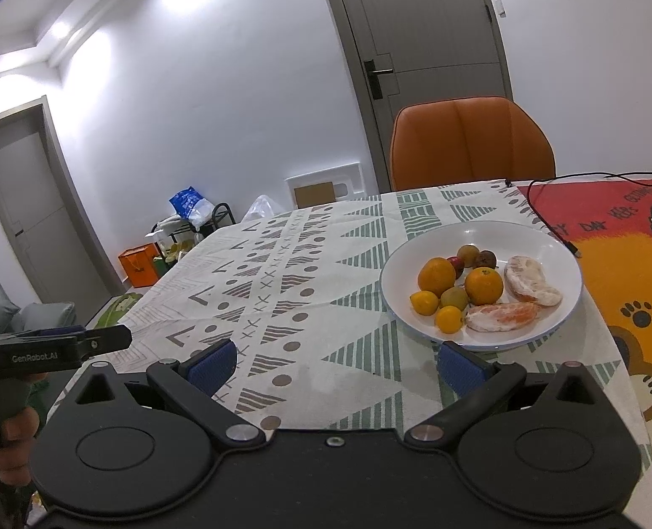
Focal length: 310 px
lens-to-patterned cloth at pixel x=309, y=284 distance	41 cm
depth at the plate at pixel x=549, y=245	28 cm
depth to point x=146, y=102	173 cm
